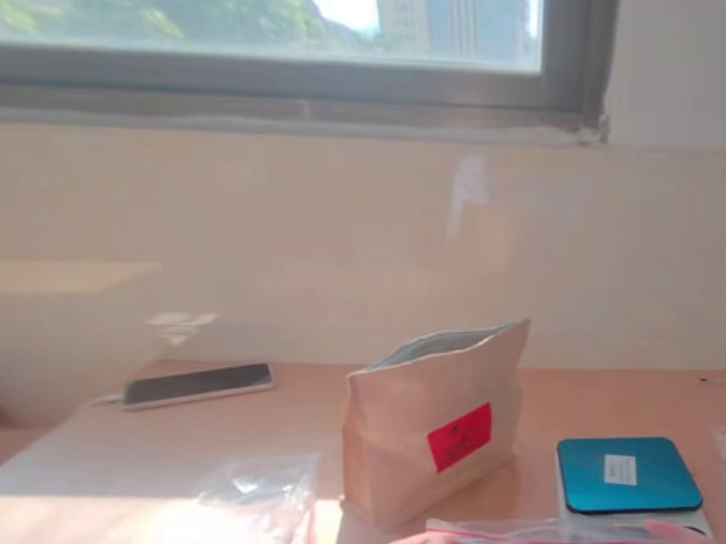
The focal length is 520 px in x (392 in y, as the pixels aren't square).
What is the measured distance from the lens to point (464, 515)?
0.42 meters

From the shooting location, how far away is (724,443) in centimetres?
41.6

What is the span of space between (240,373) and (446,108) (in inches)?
19.41

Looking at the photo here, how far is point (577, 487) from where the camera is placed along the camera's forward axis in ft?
1.32

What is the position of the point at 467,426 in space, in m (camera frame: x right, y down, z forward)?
(0.076, 0.162, 0.404)

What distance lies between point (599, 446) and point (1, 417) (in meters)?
0.83

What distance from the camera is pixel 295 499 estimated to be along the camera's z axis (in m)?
0.47

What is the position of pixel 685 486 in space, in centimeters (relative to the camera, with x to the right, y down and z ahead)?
(27.8, 24.7, 36.9)

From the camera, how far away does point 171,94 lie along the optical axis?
0.70 meters

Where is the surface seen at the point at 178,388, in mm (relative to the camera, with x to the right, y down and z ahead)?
(-226, 200, 747)

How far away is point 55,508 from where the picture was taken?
532mm

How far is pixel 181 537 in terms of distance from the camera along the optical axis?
1.493 ft

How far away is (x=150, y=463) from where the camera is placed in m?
0.58

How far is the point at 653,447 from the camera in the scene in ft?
1.43
